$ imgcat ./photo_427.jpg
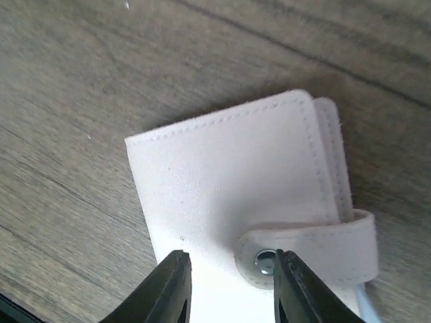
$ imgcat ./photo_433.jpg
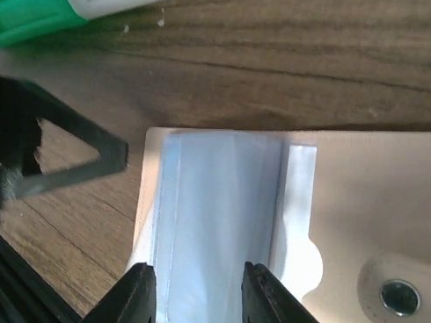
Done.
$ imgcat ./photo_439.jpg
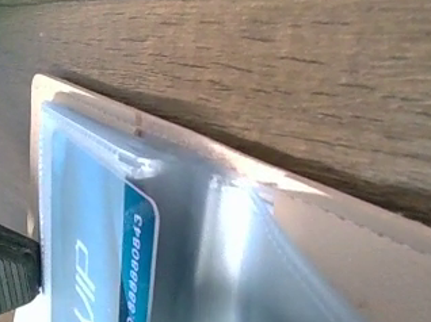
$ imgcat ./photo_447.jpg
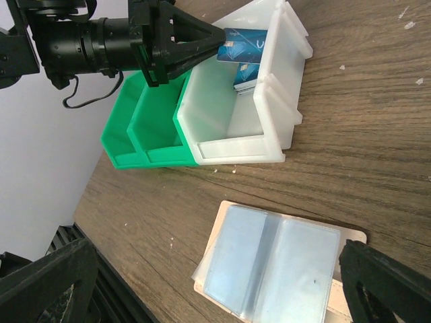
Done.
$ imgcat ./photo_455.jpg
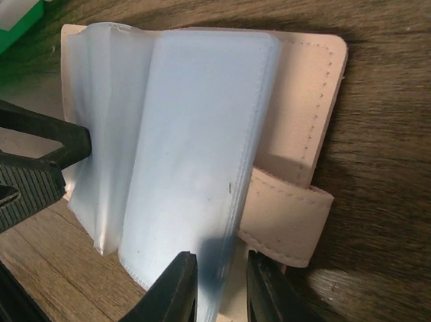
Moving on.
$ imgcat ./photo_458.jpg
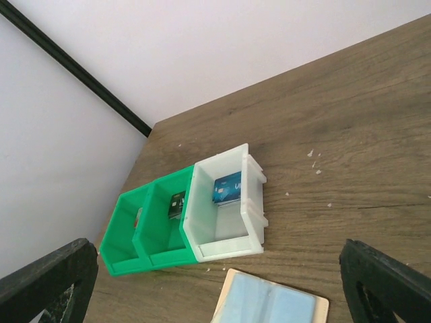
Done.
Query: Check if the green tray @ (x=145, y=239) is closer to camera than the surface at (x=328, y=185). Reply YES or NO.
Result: NO
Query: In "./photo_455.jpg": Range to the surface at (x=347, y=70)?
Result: It's roughly 3.2 inches from the lens.
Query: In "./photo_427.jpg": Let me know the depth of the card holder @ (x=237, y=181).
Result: Somewhere near 4.4 inches.
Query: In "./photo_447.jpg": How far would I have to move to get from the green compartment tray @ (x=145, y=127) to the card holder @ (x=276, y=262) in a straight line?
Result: Roughly 10.9 inches.
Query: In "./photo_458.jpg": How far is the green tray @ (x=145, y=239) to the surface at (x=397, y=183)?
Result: Approximately 16.8 inches.
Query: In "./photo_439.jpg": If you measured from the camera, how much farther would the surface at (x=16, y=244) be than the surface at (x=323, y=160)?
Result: About 2.5 inches.
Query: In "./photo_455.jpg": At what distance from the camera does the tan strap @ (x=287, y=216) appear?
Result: I'd say 3.2 inches.
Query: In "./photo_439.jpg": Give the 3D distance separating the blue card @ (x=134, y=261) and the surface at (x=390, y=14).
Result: It's about 2.7 inches.
